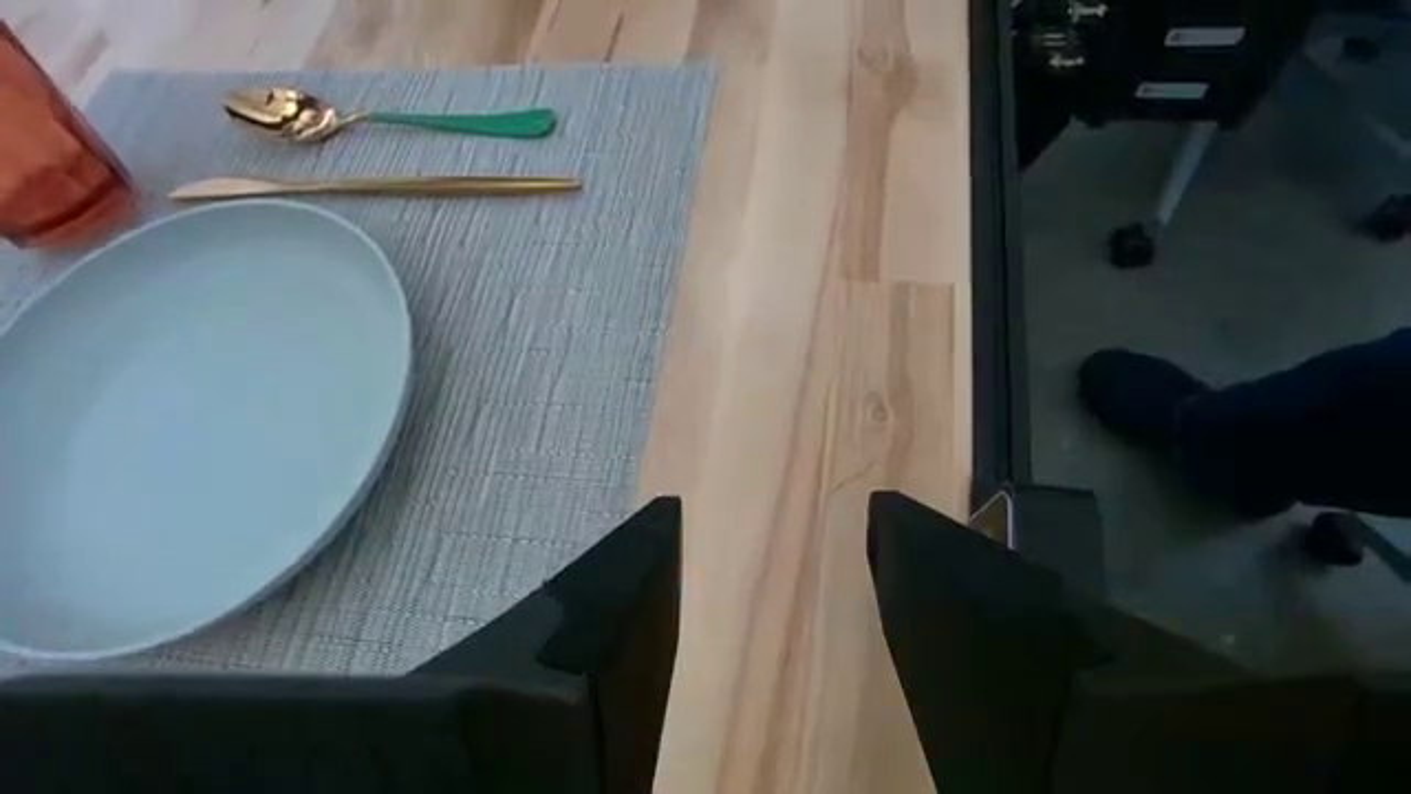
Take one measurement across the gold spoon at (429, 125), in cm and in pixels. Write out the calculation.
True size ≈ 17.1 cm
Endpoints: (225, 108), (546, 136)
Apparent size = √((546 − 225)² + (136 − 108)²) = 322 px
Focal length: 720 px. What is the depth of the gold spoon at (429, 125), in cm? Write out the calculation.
Depth = focal length × true size ÷ apparent size = 720 × 17.1 ÷ 322 = 38.2 cm
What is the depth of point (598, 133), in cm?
35.1
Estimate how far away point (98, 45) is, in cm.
43.3
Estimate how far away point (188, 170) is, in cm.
37.2
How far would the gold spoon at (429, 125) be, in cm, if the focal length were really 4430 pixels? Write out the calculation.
Depth = focal length × true size ÷ apparent size = 4430 × 17.1 ÷ 322 = 235.3 cm
